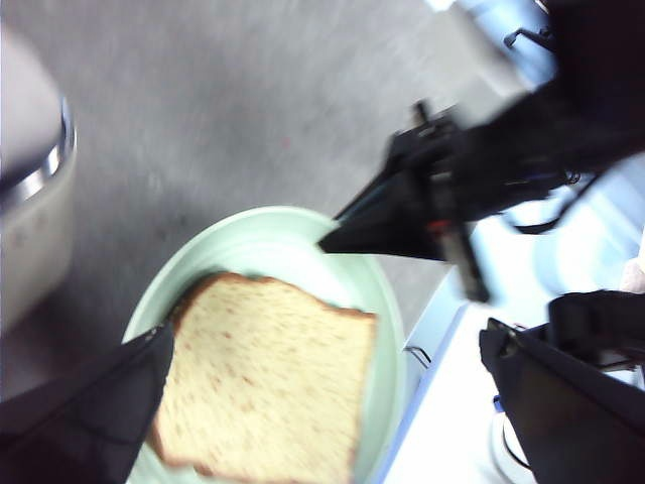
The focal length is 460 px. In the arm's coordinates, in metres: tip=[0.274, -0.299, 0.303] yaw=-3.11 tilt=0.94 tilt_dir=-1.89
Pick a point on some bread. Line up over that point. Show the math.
Bread: pixel (267, 383)
Going straight down, the gripper lands at: (221, 409)
Offset right in the picture ≈ 0.024 m
Offset up in the picture ≈ 0.015 m
Picture right, in the arm's axes = (cos(yaw), sin(yaw)) = (cos(-3.11), sin(-3.11)) = (-1.000, -0.032)
Picture up, in the arm's axes = (-sin(yaw), cos(yaw)) = (0.032, -1.000)
Move = offset right × picture right + offset up × picture up = 0.024 × (-1.000, -0.032) + 0.015 × (0.032, -1.000) = (-0.024, -0.016) m
Goal = tip + move = (0.274, -0.299) + (-0.024, -0.016) = (0.250, -0.315) m
Distance to move = √((-0.024)² + (-0.016)²) = 0.029 m
Already lined up (within 0.02 m)? 0.029 ≥ 0.02, so no
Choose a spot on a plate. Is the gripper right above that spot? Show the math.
Plate: pixel (253, 227)
Going straight down, the gripper lands at: (221, 409)
Offset right in the picture ≈ 0.003 m
Offset up in the picture ≈ 0.101 m
Picture right, in the arm's axes = (cos(yaw), sin(yaw)) = (cos(-3.11), sin(-3.11)) = (-1.000, -0.032)
Picture up, in the arm's axes = (-sin(yaw), cos(yaw)) = (0.032, -1.000)
Move = offset right × picture right + offset up × picture up = 0.003 × (-1.000, -0.032) + 0.101 × (0.032, -1.000) = (0.000, -0.101) m
Goal = tip + move = (0.274, -0.299) + (0.000, -0.101) = (0.274, -0.400) m
Distance to move = √(0.000² + (-0.101)²) = 0.101 m
Lined up (within 0.02 m)? 0.101 ≥ 0.02, so no
